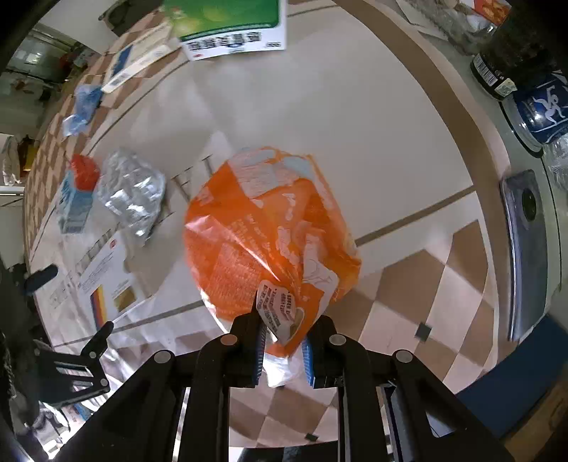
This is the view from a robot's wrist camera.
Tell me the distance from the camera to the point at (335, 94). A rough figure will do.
119 mm
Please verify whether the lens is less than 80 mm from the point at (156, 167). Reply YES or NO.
NO
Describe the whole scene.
A crumpled orange and white wrapper is at the tips of black gripper fingers, above a surface with a brown and beige checked pattern. Around it are a clear crumpled piece of plastic, a green and white box and other small items. A dark phone-like object and a dark blue can-like item are on the right.
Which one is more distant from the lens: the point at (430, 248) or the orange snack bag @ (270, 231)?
The point at (430, 248)
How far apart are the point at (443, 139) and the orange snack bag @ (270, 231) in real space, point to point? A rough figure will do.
133 mm
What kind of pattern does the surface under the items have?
Brown and beige checks
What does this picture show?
A black gripper reaches a crumpled orange wrapper over a cluttered, check-patterned surface.
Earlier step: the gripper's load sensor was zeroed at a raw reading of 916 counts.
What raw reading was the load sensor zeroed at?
The load sensor was zeroed at 916 counts.
